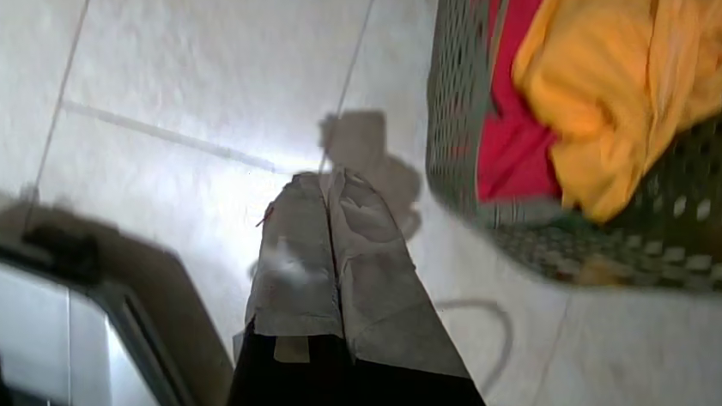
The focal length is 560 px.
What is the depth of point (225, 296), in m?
0.70
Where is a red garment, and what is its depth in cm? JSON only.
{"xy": [515, 175], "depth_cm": 55.5}
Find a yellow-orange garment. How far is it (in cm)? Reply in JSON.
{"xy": [622, 61], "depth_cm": 50.2}
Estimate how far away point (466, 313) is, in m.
0.69
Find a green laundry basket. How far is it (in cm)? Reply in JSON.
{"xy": [718, 228], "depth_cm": 50.2}
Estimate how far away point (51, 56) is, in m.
0.72
